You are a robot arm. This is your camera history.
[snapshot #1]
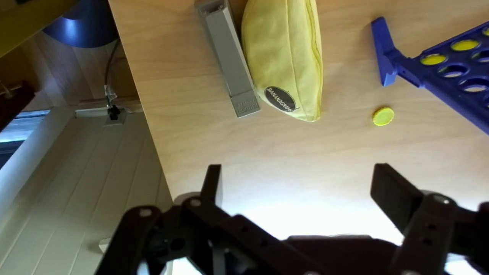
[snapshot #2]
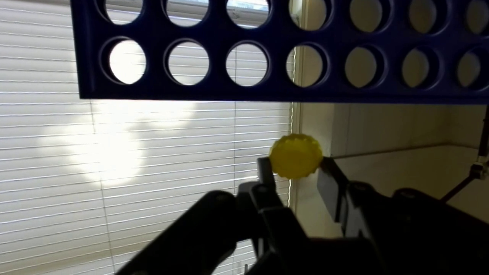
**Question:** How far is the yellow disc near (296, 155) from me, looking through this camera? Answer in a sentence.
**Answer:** The distance from the camera to the yellow disc near (296, 155) is 17.0 cm.

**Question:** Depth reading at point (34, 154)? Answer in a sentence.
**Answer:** From the viewpoint of this photo, point (34, 154) is 55.5 cm away.

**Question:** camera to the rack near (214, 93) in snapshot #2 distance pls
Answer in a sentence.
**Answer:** The rack near (214, 93) in snapshot #2 lies at roughly 16.6 cm from the camera.

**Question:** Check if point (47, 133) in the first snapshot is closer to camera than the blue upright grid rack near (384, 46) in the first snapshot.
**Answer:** no

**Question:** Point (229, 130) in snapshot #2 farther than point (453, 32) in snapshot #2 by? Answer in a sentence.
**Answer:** The difference in camera distance, point (229, 130) in snapshot #2 minus point (453, 32) in snapshot #2, is 56.1 cm.

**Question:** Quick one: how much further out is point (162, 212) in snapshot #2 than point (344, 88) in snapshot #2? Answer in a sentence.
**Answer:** The range offset of point (162, 212) in snapshot #2 beyond point (344, 88) in snapshot #2 is 51.8 cm.

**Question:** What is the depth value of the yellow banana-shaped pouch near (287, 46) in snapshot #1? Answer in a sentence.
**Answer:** Seen from the camera, the yellow banana-shaped pouch near (287, 46) in snapshot #1 lies at a depth of 30.5 cm.

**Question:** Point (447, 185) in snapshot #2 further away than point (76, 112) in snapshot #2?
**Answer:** yes

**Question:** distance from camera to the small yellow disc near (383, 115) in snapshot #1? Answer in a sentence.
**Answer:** The small yellow disc near (383, 115) in snapshot #1 sits 43.6 cm from the camera.

